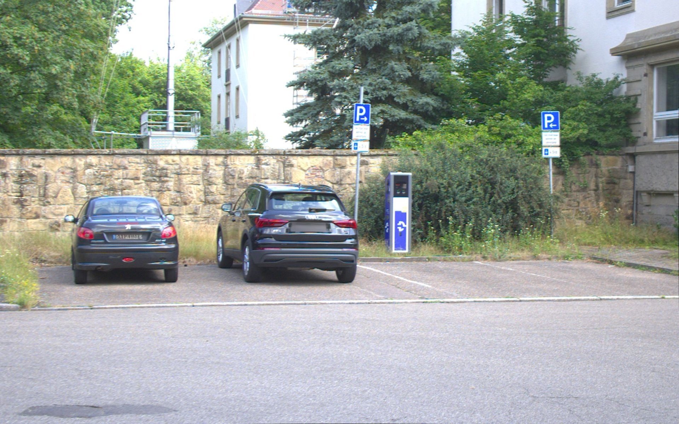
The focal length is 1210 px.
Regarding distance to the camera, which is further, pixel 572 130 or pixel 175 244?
pixel 572 130

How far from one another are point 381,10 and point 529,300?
14.5 meters

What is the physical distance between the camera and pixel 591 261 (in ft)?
79.1

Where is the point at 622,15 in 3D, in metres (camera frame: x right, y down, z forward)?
(7.21, -4.83, 30.67)

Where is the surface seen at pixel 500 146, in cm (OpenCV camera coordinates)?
(347, -130, 2578)

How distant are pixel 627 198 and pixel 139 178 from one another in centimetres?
1167

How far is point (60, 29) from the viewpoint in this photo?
122 feet

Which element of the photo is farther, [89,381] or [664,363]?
[664,363]

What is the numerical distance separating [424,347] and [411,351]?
0.30 meters

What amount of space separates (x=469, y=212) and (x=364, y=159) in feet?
11.4

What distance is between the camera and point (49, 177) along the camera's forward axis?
25.9 m

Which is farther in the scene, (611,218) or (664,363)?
(611,218)

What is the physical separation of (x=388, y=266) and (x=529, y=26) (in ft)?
38.4

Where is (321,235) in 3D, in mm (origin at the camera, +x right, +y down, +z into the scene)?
(-245, 440, 19125)

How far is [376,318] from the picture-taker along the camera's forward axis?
45.6 feet

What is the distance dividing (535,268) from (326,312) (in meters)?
8.45

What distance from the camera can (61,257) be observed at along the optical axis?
73.9 feet

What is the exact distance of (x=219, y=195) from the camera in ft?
88.1

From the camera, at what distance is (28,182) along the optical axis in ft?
84.7

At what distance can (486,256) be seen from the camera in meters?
24.6

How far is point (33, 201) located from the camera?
84.8ft

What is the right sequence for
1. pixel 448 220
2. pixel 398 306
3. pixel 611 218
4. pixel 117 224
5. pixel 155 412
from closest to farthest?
pixel 155 412, pixel 398 306, pixel 117 224, pixel 448 220, pixel 611 218

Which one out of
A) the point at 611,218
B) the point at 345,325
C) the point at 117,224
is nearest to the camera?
the point at 345,325
